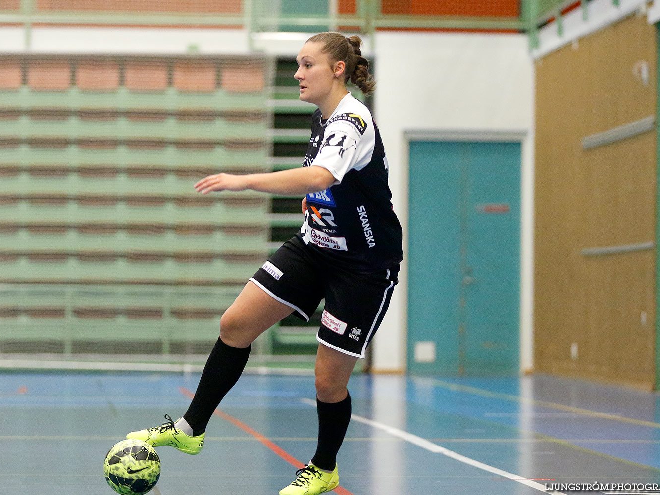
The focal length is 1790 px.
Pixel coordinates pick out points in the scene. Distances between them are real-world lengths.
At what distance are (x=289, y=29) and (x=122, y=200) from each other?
3356 mm

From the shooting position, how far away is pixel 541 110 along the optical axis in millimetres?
24719

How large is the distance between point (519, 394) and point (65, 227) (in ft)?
28.0

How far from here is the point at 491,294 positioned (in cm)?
2525

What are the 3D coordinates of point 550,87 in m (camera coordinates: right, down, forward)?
(2.97, -2.16, 24.11)

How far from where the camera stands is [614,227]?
67.6 feet

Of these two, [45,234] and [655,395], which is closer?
[655,395]

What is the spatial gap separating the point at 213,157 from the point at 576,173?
5.16 metres

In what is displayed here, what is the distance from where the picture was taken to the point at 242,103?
24.8 meters

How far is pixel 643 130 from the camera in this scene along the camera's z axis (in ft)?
63.0

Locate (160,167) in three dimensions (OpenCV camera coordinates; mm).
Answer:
(-2331, -1101, 24628)

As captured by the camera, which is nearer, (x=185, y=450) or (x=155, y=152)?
(x=185, y=450)

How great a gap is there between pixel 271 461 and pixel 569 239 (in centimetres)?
1441

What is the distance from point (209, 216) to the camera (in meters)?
24.7

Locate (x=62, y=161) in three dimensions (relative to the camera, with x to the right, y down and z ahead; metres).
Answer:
(-3.68, -1.19, 24.54)

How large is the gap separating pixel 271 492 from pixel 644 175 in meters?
12.6

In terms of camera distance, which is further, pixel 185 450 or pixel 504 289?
pixel 504 289

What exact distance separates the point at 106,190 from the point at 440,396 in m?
8.47

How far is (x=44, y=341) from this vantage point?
950 inches

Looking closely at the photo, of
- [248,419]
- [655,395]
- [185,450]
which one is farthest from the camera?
[655,395]

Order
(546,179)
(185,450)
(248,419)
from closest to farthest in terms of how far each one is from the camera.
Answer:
(185,450) → (248,419) → (546,179)

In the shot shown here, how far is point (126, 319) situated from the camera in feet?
79.6

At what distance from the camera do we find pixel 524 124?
25171 millimetres
